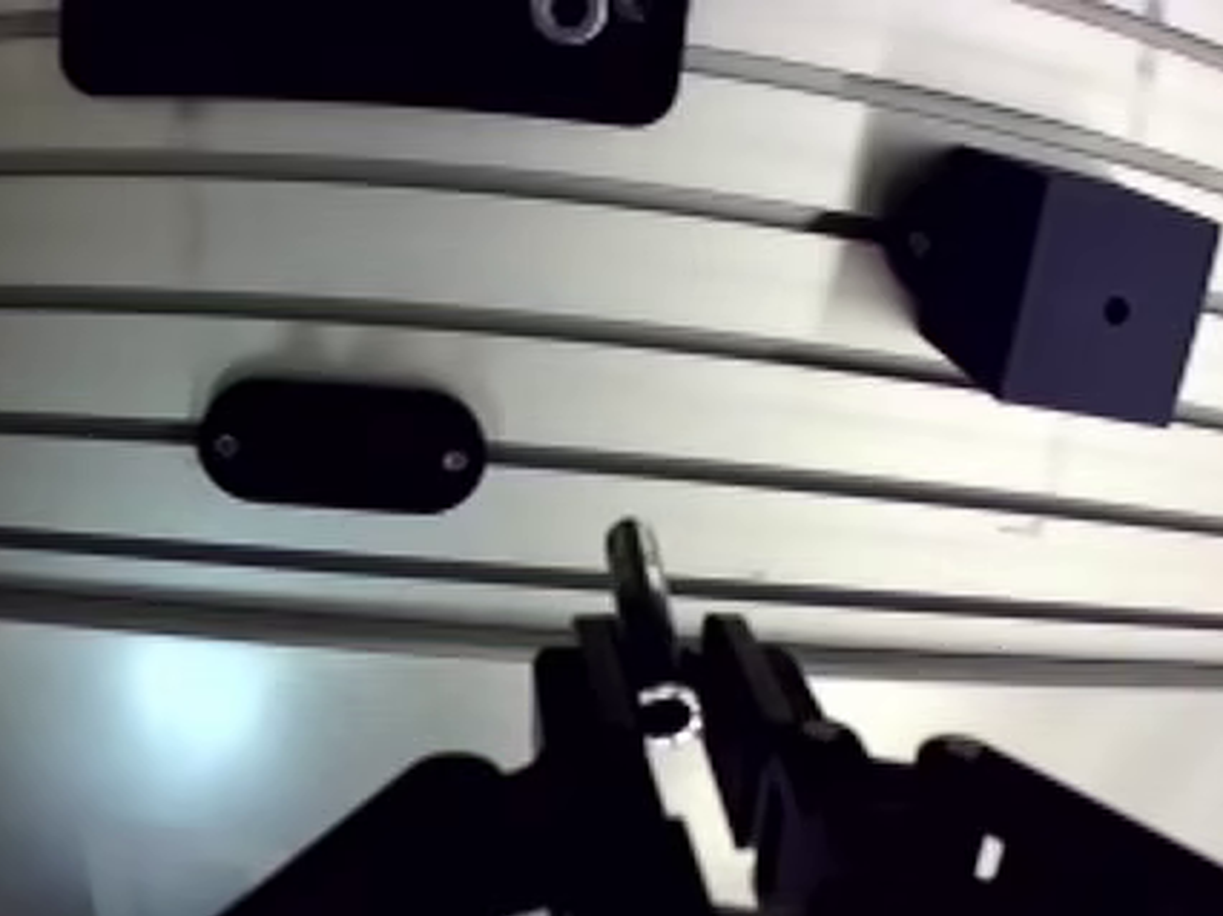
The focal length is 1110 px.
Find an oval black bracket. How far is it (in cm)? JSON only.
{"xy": [343, 446], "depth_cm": 38.5}
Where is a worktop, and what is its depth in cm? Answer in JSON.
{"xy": [400, 271], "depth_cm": 37.2}
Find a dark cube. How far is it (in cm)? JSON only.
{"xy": [1063, 271], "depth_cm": 29.8}
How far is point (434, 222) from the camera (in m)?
0.363
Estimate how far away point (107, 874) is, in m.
0.488
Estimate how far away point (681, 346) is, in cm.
39.0
